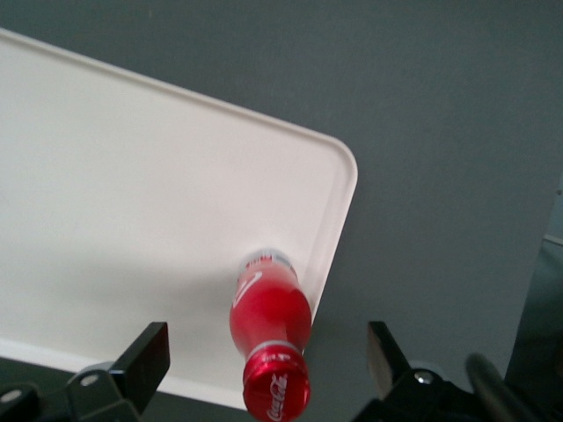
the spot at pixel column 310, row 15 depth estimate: 30.2 cm
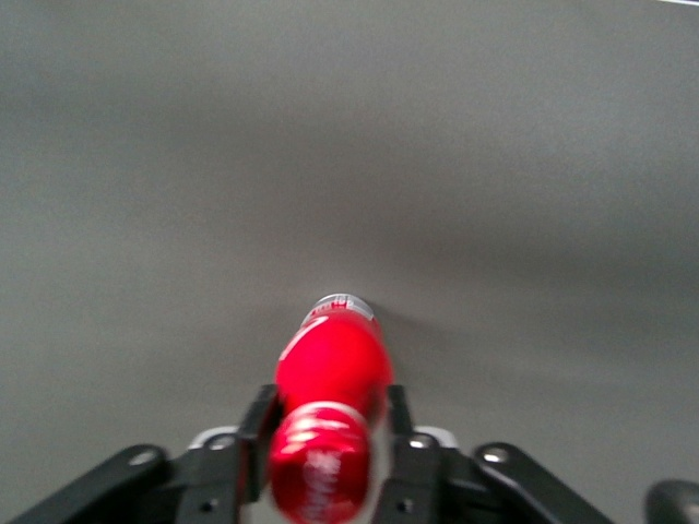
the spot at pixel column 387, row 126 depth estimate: 29.1 cm
